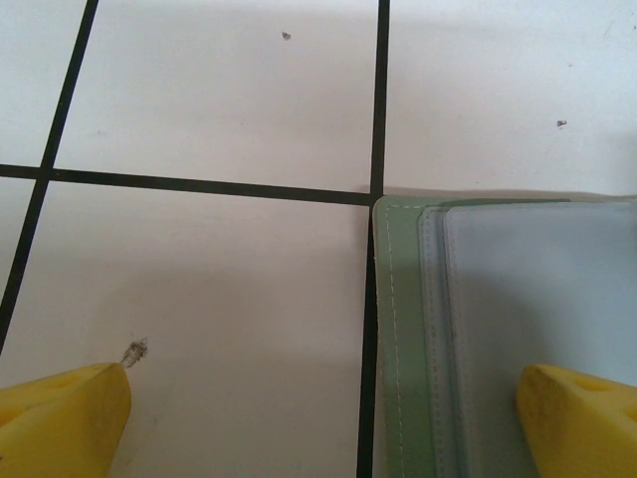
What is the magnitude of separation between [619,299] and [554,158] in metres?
0.045

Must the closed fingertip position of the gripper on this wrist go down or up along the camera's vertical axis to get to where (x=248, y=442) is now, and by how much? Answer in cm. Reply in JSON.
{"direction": "down", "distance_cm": 1.7}

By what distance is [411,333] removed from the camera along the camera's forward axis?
10.5 cm

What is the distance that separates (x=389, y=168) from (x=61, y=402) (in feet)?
0.324

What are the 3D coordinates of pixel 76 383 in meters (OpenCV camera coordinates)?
(-0.048, 0.029, 0.078)

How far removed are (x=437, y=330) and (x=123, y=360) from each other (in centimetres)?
8.4

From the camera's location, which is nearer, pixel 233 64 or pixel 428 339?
pixel 428 339

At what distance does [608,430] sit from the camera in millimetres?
67

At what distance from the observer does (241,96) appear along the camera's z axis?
0.125 metres

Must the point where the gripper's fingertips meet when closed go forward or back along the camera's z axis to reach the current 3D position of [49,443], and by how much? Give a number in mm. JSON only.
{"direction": "back", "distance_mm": 26}

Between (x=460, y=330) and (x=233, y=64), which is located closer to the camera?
(x=460, y=330)

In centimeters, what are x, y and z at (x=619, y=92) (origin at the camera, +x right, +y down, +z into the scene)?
(10.0, -4.9, 12.8)

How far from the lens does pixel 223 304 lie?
0.108 meters

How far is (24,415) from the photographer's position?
0.066 metres

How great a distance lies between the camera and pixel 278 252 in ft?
0.369

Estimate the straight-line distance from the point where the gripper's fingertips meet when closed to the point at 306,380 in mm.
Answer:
11

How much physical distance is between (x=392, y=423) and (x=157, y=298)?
7.1 centimetres

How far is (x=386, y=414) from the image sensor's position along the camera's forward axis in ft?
0.333

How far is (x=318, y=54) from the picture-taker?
130 millimetres

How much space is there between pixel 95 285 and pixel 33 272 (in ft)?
0.060

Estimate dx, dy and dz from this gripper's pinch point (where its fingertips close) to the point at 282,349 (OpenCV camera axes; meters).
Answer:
(-0.011, -0.005, 0.012)

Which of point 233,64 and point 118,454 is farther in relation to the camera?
point 233,64

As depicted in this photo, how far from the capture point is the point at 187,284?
10.9 centimetres

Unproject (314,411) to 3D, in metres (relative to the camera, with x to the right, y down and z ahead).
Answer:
(-0.001, 0.044, 0.102)
